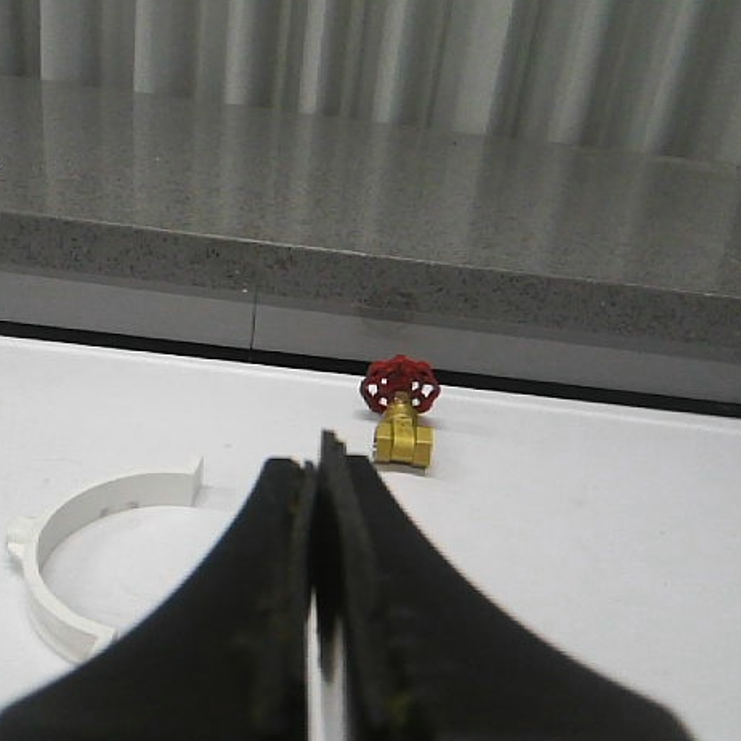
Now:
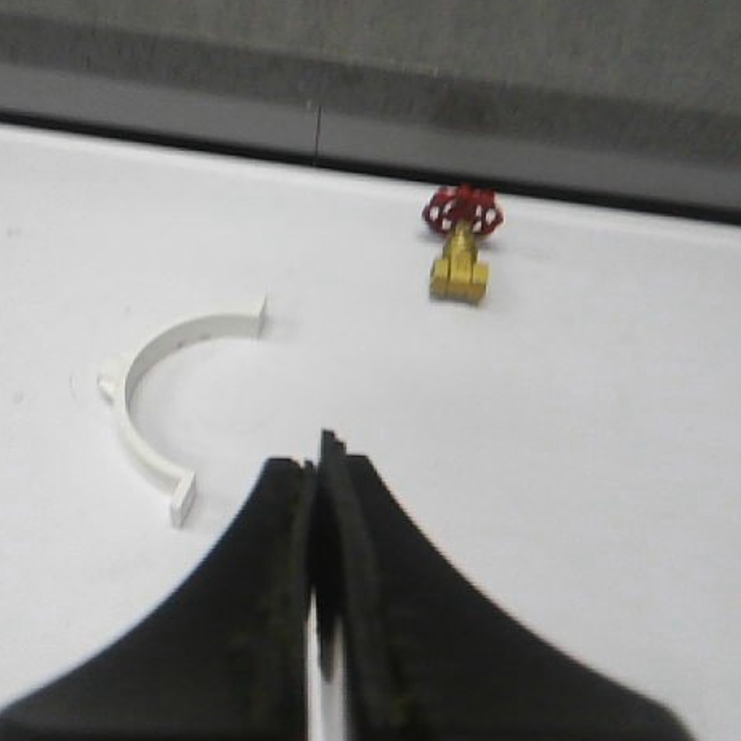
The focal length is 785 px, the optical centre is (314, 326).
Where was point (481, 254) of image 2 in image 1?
[422, 426]
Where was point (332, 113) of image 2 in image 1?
[267, 303]
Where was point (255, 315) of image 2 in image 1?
[190, 475]
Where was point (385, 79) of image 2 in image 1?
[317, 268]
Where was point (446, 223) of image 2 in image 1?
[384, 400]
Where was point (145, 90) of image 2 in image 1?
[82, 285]
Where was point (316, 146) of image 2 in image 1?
[251, 341]
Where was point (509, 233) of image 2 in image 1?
[446, 413]
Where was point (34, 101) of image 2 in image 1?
out of view
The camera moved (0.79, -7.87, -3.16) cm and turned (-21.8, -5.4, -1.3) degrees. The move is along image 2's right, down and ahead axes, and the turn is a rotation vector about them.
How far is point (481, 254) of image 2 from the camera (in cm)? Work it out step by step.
In image 1: (422, 426)
Lens distortion: small
With the camera's turn undone = (422, 426) rotated by (21.8, 5.4, 1.3) degrees = (504, 125)
Disparity in y = 125 - 254 = -129 px
Pixels from centre = 125 - 326 = -201 px
Depth = (focal length * move down - pixels from centre * move ahead) / disparity = (785 * (-7.87) - (-201) * (-3.16)) / (-129) = (-6177.95 - 635.16) / (-129) = -6813.11 / (-129) = 52.8 cm
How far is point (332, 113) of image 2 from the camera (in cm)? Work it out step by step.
In image 1: (267, 303)
Lens distortion: small
With the camera's turn undone = (267, 303) rotated by (21.8, 5.4, 1.3) degrees = (345, -15)
Disparity in y = -15 - 113 = -128 px
Pixels from centre = -15 - 326 = -341 px
Depth = (focal length * move down - pixels from centre * move ahead) / disparity = (785 * (-7.87) - (-341) * (-3.16)) / (-128) = (-6177.95 - 1077.56) / (-128) = -7255.51 / (-128) = 56.7 cm
